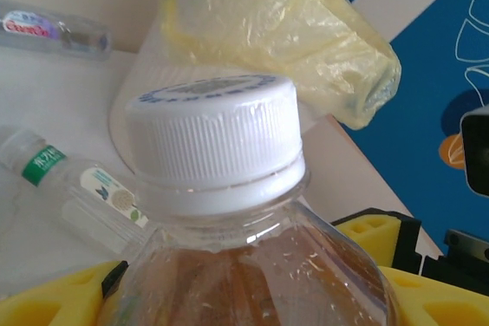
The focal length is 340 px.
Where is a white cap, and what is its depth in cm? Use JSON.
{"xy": [216, 143], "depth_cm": 5.7}
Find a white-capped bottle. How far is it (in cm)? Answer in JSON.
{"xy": [9, 22], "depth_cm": 40.4}
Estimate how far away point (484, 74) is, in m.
0.546
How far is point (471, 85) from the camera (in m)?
0.558
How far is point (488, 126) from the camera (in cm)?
15.5
